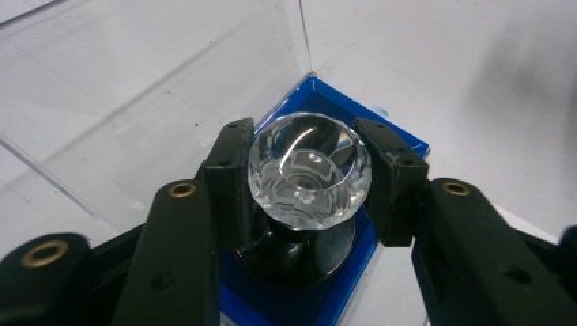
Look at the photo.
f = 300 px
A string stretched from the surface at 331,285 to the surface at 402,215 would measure 58 millimetres.
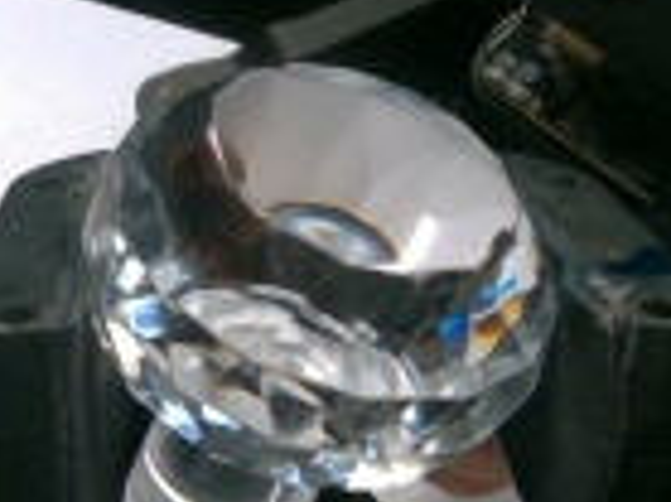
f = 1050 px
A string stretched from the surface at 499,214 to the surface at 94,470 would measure 39 millimetres.
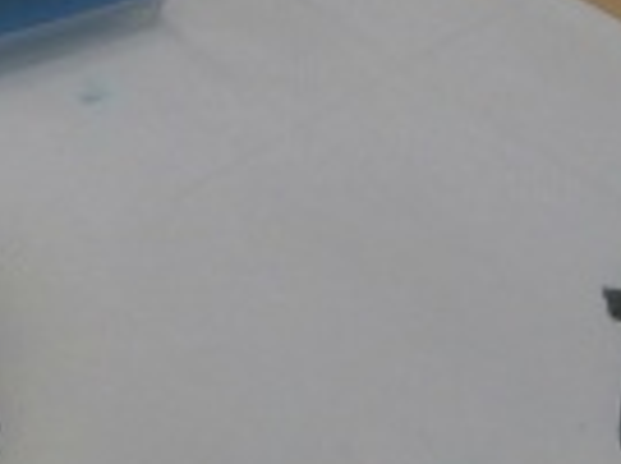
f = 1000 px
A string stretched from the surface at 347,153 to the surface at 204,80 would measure 52 millimetres.
